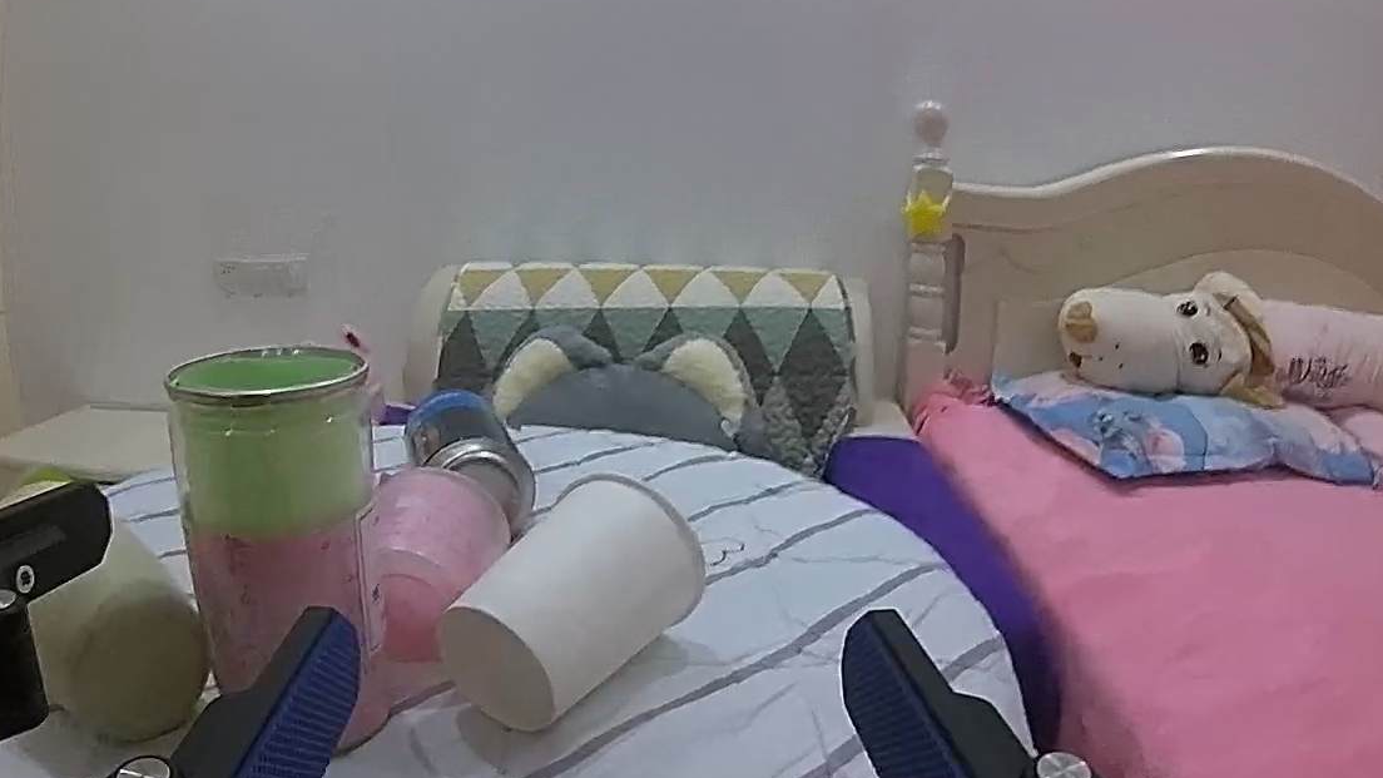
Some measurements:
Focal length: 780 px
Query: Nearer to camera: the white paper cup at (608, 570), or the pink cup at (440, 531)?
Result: The white paper cup
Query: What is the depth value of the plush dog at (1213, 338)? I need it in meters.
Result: 0.95 meters
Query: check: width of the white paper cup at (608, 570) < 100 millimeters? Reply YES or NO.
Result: YES
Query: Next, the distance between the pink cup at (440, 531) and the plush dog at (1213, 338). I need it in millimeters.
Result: 1249 millimeters
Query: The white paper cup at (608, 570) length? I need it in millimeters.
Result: 104 millimeters
